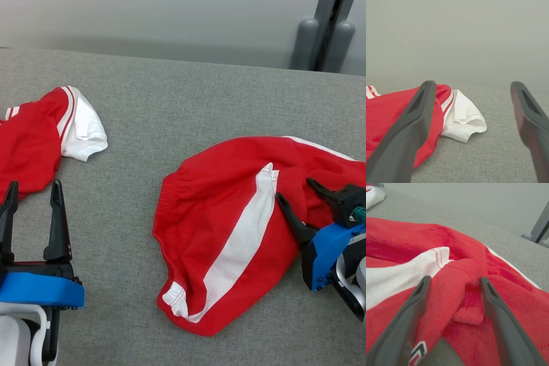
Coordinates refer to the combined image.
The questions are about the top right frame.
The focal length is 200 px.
[request] What depth does the camera see the spot at x=417, y=24 at?
[reply] 67.9 centimeters from the camera.
[request] What depth does the camera see the spot at x=460, y=52 at?
[reply] 69.5 centimeters from the camera.
[request] What depth does the camera see the spot at x=398, y=16 at?
[reply] 68.2 centimeters from the camera.
[request] What depth does the camera see the spot at x=528, y=170 at?
[reply] 23.6 centimeters from the camera.
[request] What depth does the camera see the spot at x=524, y=63 at?
[reply] 65.7 centimeters from the camera.
